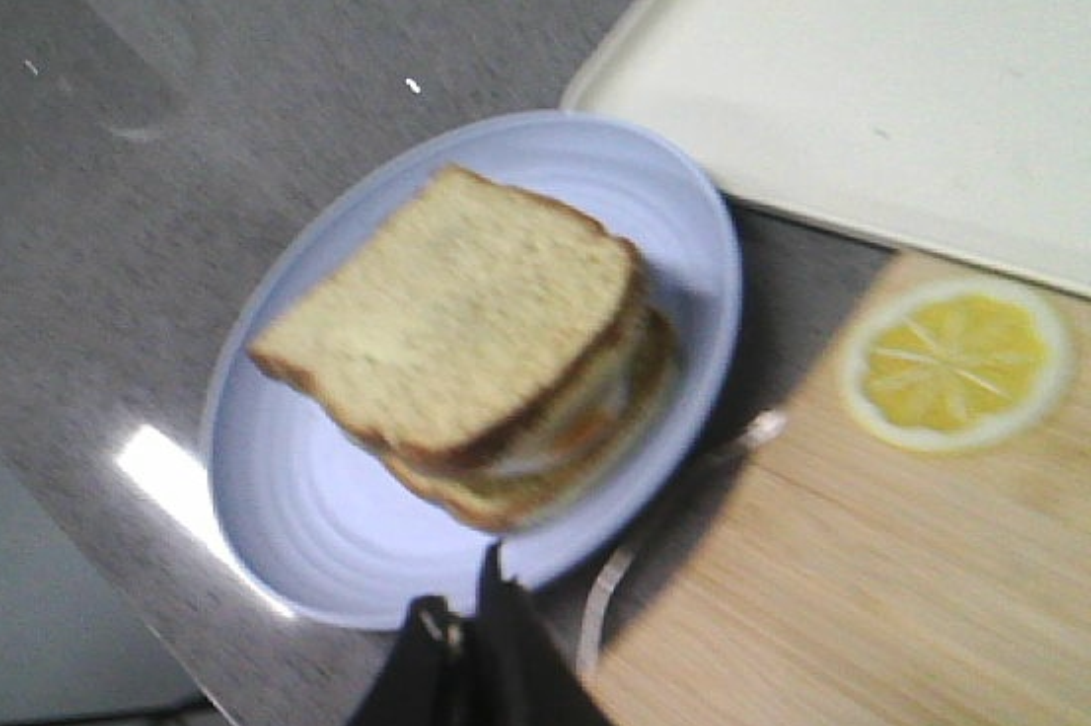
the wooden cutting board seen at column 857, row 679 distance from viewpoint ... 0.256 metres
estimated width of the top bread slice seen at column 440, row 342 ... 0.111 metres
